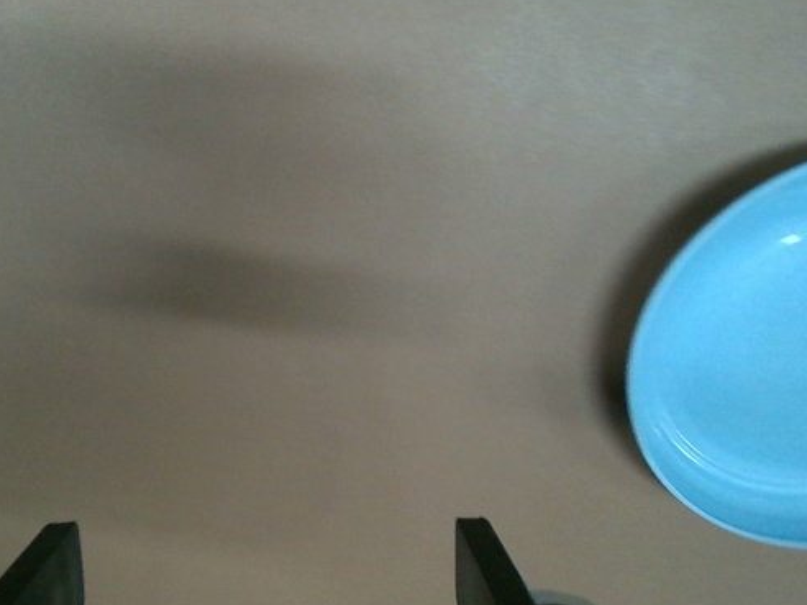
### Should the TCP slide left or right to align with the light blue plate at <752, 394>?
Easy: right.

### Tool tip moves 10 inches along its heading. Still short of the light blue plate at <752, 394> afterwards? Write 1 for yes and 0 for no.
0

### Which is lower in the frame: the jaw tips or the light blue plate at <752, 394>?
The jaw tips are lower in the frame.

